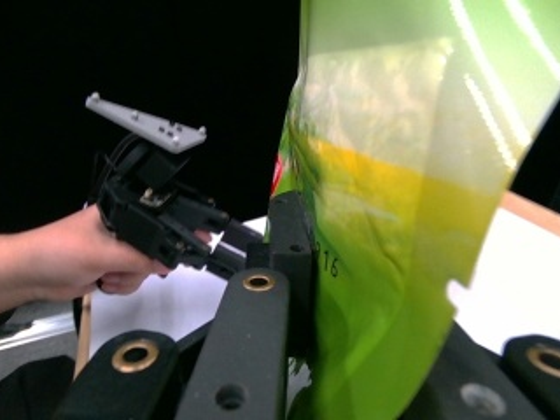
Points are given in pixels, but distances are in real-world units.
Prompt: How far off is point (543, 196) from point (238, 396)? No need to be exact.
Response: ~61 inches

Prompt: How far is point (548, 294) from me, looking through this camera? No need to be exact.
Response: Close to 14 inches.

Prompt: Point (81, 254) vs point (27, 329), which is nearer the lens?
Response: The nearer one is point (81, 254).

